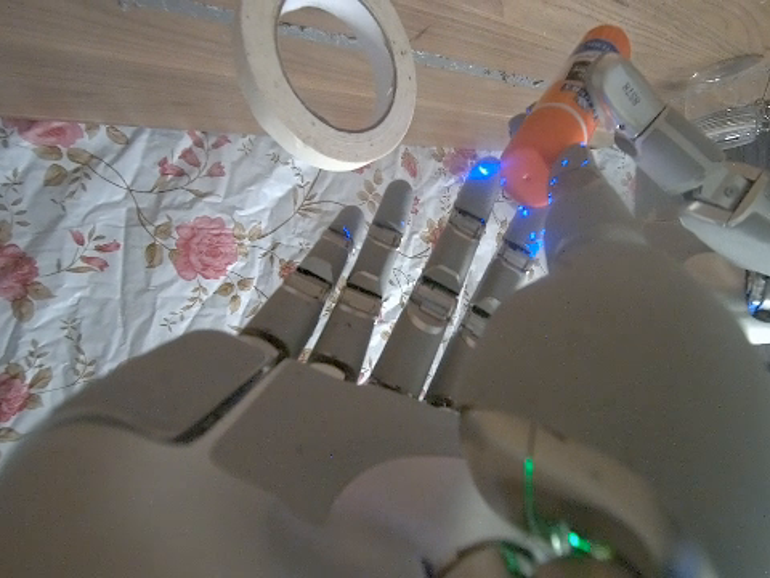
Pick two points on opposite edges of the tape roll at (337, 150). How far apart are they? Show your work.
True size: about 11.1 cm
Opposite edges: (241, 85), (414, 85)
Size in the image = 414 - 241 = 173 px
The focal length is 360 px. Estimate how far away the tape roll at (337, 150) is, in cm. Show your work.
Distance from the camera = focal length * true size / size in the image = 360 * 11.1 / 173 = 23.1 cm
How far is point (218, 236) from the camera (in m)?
0.487
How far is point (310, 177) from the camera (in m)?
0.550
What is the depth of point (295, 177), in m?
0.539
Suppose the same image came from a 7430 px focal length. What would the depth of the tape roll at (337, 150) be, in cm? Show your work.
Distance from the camera = focal length * true size / size in the image = 7430 * 11.1 / 173 = 476.7 cm
